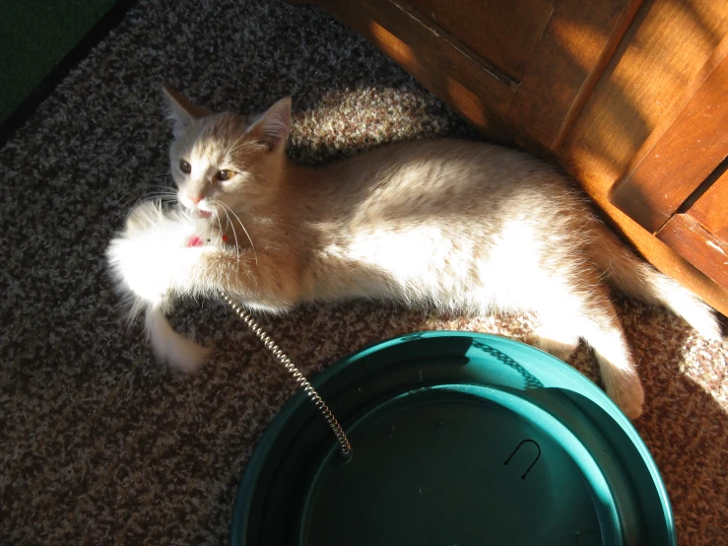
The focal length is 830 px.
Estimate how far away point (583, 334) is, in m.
0.53
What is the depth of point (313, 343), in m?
0.55
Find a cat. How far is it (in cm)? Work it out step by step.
Position in the image: (384, 237)
Opposite edges: (138, 207), (709, 310)
Apparent size = √((709 - 138)² + (310 - 207)²) = 580 px
True size ≈ 35.8 cm
Distance = focal length × true size / apparent size = 830 × 35.8 / 580 = 51.2 cm
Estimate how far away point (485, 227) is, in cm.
50.7
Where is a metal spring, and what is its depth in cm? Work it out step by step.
Position in the image: (295, 374)
Opposite edges: (224, 293), (350, 454)
Apparent size = √((350 - 224)² + (454 - 293)²) = 204 px
True size ≈ 12.1 cm
Distance = focal length × true size / apparent size = 830 × 12.1 / 204 = 49.2 cm
